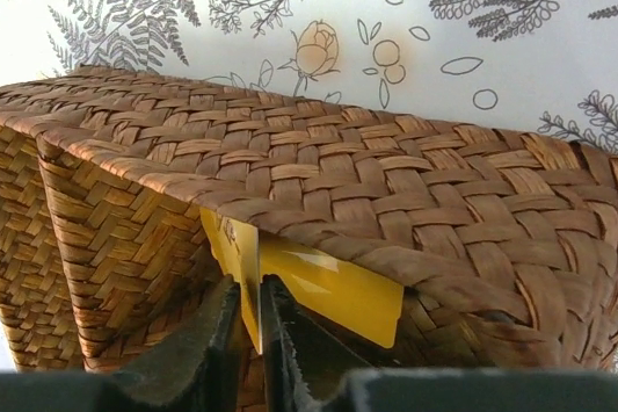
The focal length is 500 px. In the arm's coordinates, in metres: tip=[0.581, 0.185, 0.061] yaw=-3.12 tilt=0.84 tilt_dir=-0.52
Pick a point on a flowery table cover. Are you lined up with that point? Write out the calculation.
Flowery table cover: at (561, 36)
Where the gripper would land if lowered straight down: (351, 220)
Offset right in the picture ≈ 0.053 m
Offset up in the picture ≈ 0.069 m
Picture right, in the arm's axes = (cos(yaw), sin(yaw)) = (cos(-3.12), sin(-3.12)) = (-1.000, -0.022)
Picture up, in the arm's axes = (-sin(yaw), cos(yaw)) = (0.022, -1.000)
Move = offset right × picture right + offset up × picture up = 0.053 × (-1.000, -0.022) + 0.069 × (0.022, -1.000) = (-0.051, -0.070) m
Goal = tip + move = (0.581, 0.185) + (-0.051, -0.070) = (0.530, 0.115) m
Distance to move = √((-0.051)² + (-0.070)²) = 0.087 m
Lined up (within 0.02 m)? 0.087 ≥ 0.02, so no
